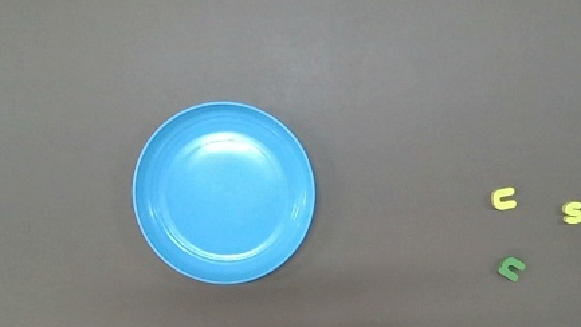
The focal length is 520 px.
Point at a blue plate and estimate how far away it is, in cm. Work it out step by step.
Location: (224, 186)
Edge pixels: (133, 192), (314, 192)
Apparent size = 314 - 133 = 181 px
Physical size ~ 19.7 cm
Distance from the camera = focal length * physical size / apparent size = 520 * 19.7 / 181 = 56.6 cm
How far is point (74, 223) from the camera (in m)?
0.59
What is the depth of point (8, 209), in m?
0.59
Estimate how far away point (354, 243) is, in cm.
58.5
